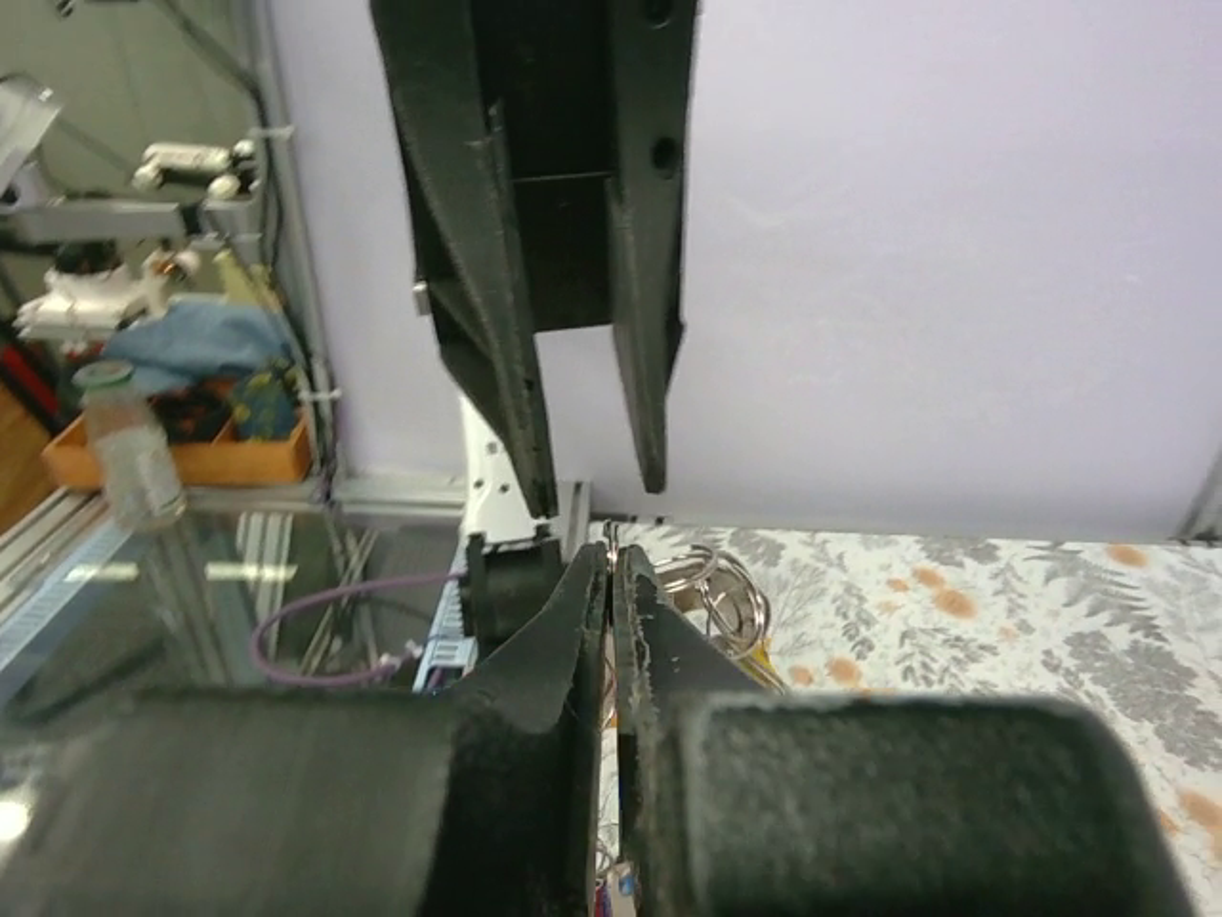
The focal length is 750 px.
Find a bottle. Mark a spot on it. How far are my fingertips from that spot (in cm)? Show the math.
Where the fingertips would meet: pixel (614, 560), depth ≈ 14.9 cm
Bottle: pixel (142, 486), depth ≈ 73.1 cm
Forward = object depth - fingertip depth = 73.1 - 14.9 = 58.2 cm
Right of the fingertips ≈ -46.9 cm
Down from the fingertips ≈ 0.0 cm
Straight-line distance = √(forward² + right² + down²) = √(58.2² + (-46.9)² + 0.0²) = 74.7 cm
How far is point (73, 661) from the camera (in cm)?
61.1
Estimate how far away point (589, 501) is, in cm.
85.7
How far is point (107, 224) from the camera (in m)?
0.683
